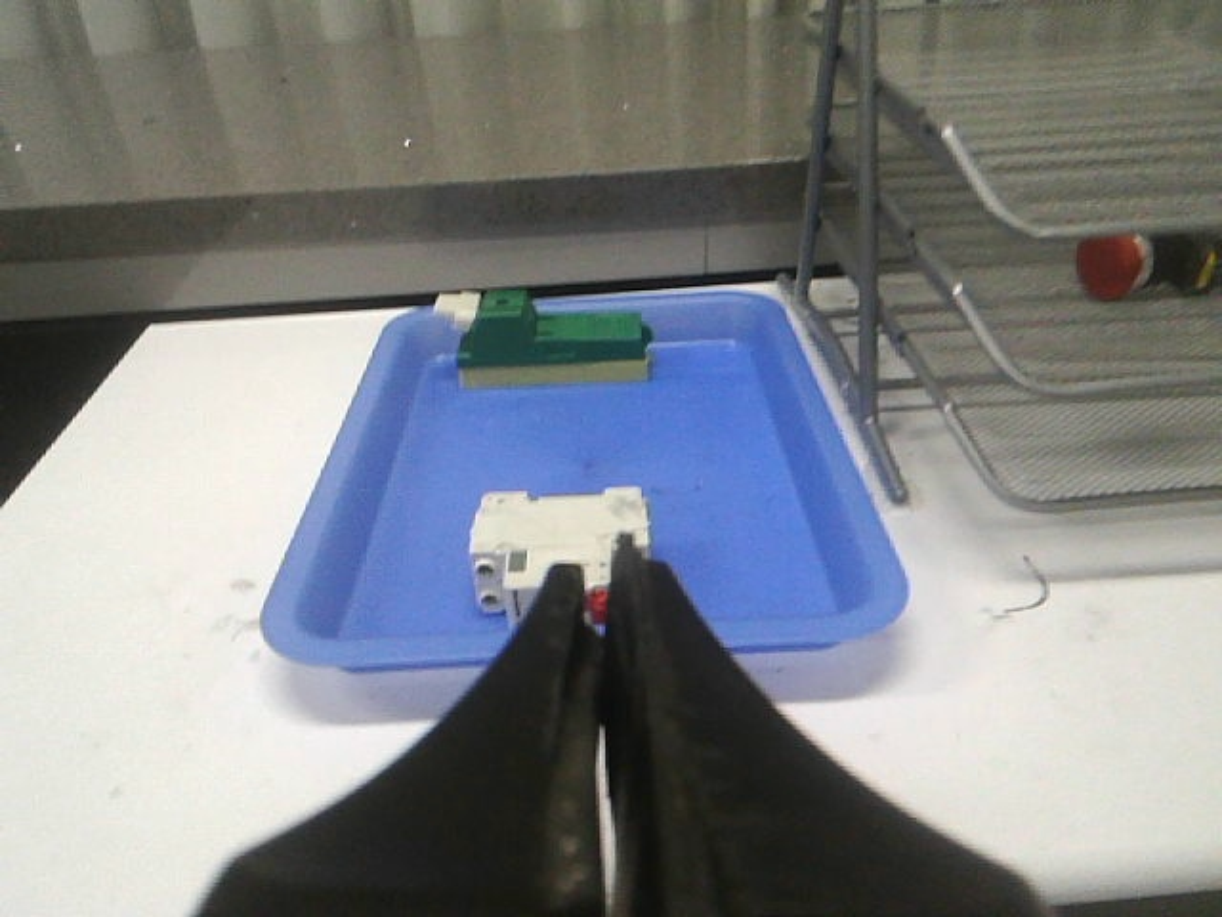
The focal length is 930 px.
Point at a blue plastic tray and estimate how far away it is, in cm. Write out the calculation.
Location: (770, 533)
Edge pixels: (316, 491), (852, 465)
Size in pixels = sqrt((852 - 316)**2 + (491 - 465)**2) = 537 px
Actual size ~ 25.9 cm
Depth = focal length * actual size / size in pixels = 930 * 25.9 / 537 = 44.9 cm
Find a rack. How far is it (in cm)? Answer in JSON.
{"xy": [1079, 134], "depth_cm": 46.9}
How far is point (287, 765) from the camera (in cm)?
35.3
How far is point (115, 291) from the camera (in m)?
0.698
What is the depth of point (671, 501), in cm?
47.7
